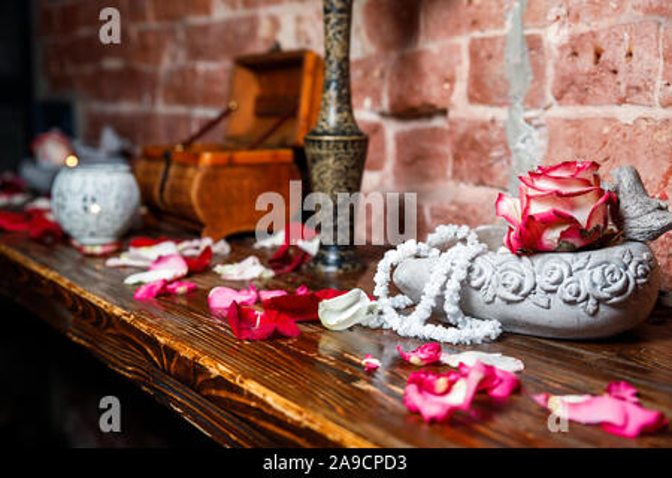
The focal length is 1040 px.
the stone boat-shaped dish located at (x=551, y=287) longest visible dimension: 182 mm
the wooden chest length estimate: 231 mm
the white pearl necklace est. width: 85 mm
